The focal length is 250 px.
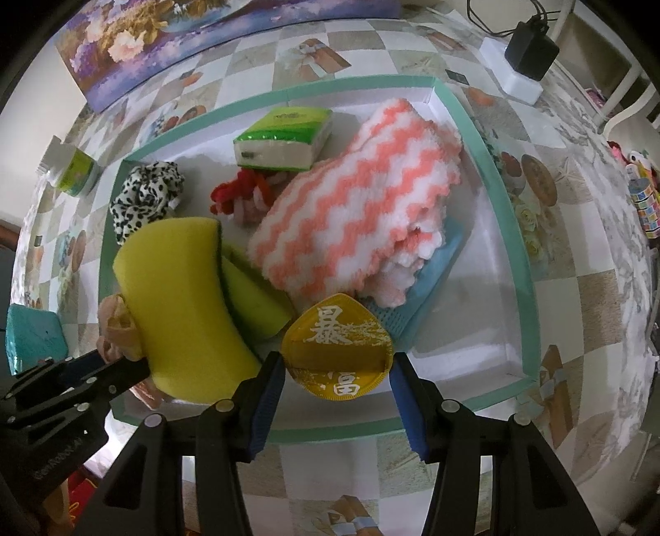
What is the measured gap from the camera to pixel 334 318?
0.110 m

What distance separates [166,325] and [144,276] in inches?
1.08

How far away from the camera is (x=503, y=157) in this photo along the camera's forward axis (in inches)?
6.11

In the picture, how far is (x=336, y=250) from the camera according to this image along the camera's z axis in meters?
0.108

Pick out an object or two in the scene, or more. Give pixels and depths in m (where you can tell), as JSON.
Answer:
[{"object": "pink-and-white chevron towel", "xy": [359, 206], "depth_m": 0.103}, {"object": "white power strip", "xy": [520, 86]}, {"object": "yellow pouch", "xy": [336, 342], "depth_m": 0.109}]

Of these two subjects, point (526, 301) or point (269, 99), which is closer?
point (526, 301)

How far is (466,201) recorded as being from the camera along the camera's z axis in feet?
0.487

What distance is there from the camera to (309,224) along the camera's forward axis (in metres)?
0.108

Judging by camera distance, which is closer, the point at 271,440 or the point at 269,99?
the point at 271,440

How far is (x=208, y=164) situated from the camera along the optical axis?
6.67 inches

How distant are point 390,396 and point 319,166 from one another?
5.33 inches

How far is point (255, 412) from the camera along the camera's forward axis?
0.242 ft

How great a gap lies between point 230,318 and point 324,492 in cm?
12.8

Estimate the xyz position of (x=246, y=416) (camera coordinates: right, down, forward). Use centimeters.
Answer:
(-2.8, 4.1, 7.1)

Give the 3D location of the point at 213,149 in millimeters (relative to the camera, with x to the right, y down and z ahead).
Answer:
(-102, -118, 171)

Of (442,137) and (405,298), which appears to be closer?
(405,298)

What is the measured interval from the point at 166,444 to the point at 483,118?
0.976 feet

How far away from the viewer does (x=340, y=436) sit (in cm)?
11.3
